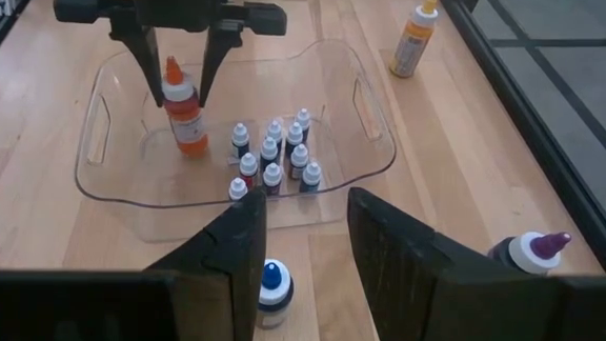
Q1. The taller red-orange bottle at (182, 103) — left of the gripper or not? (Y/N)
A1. Y

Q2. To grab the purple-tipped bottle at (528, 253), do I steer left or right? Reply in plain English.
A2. Right, as far as I can tell.

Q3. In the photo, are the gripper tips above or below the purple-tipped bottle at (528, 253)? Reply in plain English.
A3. The gripper tips appear above the purple-tipped bottle at (528, 253) in the photo.

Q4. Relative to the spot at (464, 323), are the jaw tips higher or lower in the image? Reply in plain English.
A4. The jaw tips are higher in the image.

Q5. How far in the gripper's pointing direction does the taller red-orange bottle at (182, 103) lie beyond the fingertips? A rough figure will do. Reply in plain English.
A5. 9 in along the approach axis.

